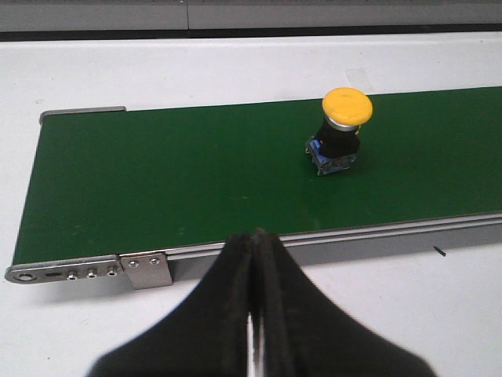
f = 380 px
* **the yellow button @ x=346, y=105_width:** 3.7 cm
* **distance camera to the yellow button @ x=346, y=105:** 29.5 cm
